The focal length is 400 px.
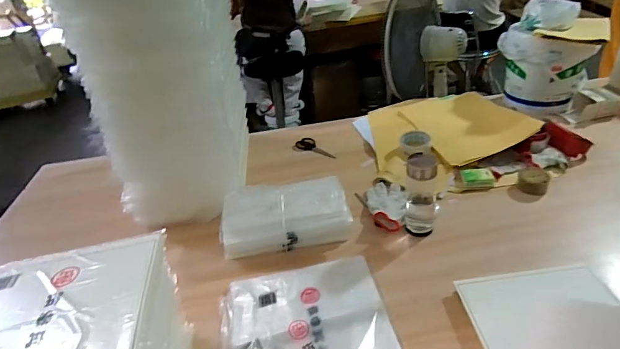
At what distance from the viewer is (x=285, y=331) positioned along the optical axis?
71.6cm

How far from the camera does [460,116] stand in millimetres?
1221

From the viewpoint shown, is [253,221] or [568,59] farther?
[568,59]

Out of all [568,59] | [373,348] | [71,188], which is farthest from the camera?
[71,188]

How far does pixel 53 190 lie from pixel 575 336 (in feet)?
4.766

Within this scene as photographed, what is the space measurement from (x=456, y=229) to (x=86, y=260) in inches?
28.70

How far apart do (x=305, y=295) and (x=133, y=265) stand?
1.143 ft

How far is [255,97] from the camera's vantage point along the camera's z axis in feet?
9.353

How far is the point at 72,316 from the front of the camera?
0.510m

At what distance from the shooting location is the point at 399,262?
2.767 ft

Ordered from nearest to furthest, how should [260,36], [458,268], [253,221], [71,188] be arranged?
[458,268]
[253,221]
[71,188]
[260,36]

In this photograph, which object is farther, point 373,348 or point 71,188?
point 71,188

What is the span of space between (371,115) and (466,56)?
119.9cm

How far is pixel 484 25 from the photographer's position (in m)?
2.267

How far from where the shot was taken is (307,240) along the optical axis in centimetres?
89.5

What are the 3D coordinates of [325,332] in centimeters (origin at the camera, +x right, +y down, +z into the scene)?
(2.9, 28.7, 71.7)

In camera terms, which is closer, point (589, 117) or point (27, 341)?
point (27, 341)

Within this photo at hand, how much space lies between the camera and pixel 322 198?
0.913 m

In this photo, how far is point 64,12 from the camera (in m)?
0.728

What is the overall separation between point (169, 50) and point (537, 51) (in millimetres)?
1056

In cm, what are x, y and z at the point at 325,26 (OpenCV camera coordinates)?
(10.6, -97.5, 261.8)

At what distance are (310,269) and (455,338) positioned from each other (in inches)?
12.46

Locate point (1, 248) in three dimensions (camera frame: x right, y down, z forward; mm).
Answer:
(-874, 210, 1143)
